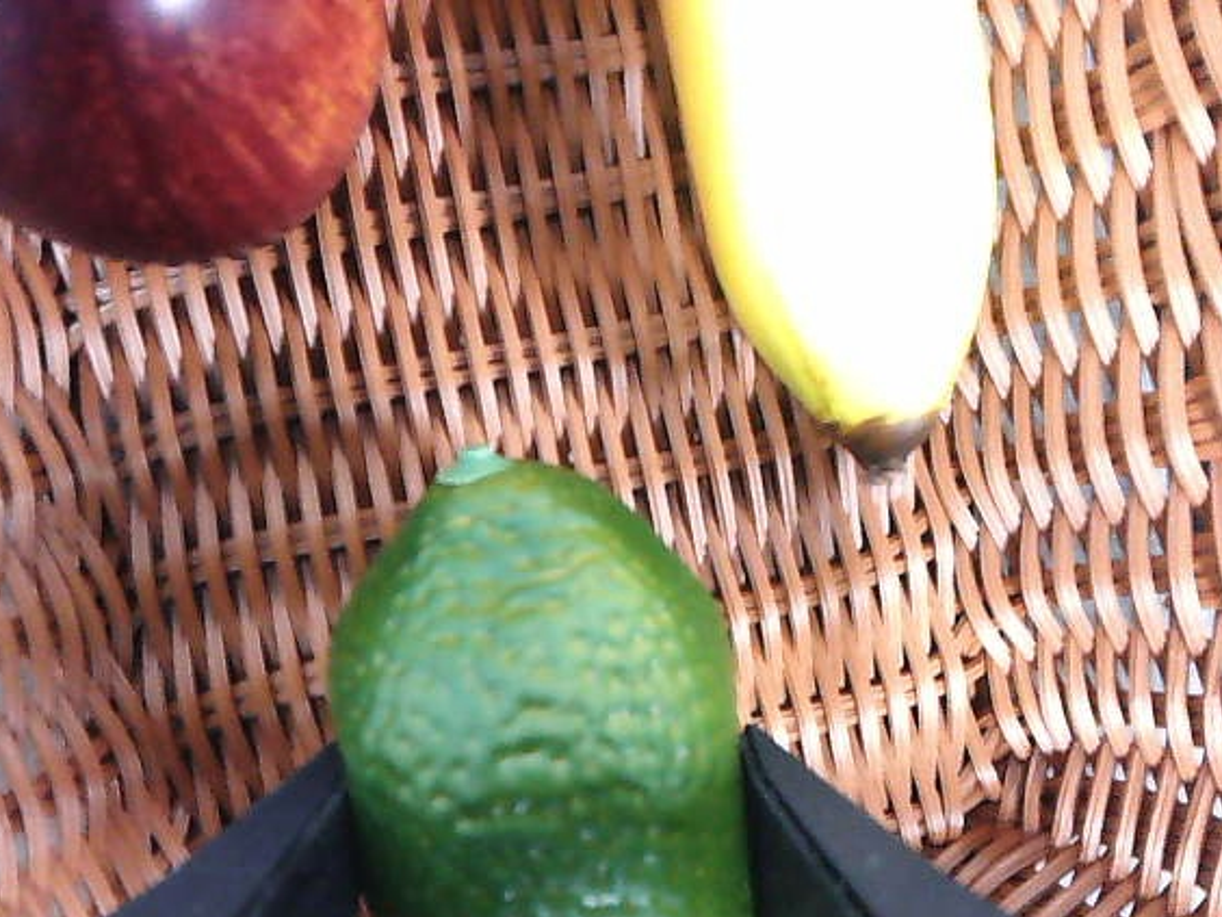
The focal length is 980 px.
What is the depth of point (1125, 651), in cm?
14.4
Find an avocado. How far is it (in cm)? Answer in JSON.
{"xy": [547, 757], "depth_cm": 8.8}
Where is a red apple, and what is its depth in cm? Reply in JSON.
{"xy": [118, 107], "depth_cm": 10.1}
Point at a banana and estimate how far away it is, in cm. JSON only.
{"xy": [833, 196], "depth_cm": 12.2}
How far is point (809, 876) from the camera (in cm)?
9.1
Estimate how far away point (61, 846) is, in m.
0.133
